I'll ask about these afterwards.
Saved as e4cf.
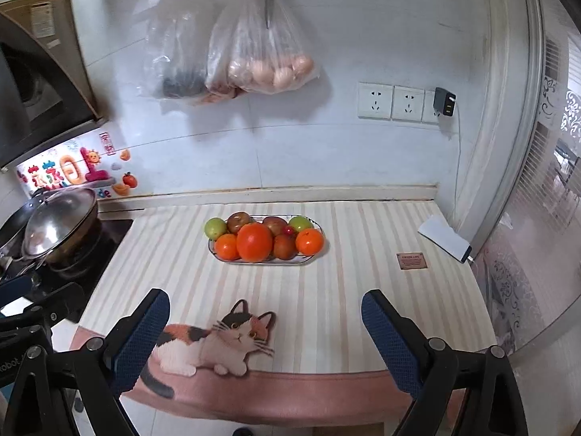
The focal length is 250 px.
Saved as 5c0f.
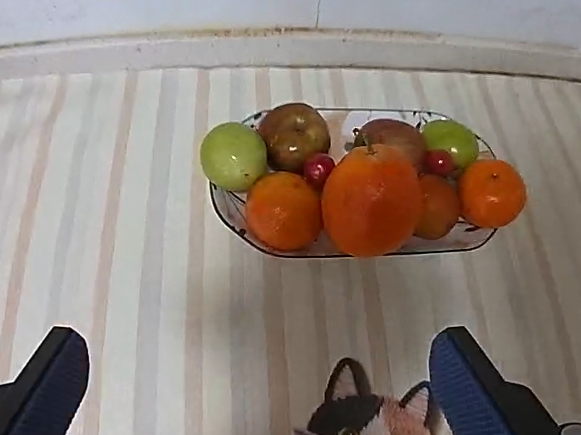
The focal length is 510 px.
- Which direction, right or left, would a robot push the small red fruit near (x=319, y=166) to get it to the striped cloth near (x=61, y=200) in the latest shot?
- left
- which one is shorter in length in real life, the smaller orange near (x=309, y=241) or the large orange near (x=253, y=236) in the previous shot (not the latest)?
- the smaller orange
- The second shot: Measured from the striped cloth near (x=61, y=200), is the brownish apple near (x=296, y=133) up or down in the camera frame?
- up
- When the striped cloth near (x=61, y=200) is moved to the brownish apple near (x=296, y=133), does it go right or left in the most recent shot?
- right
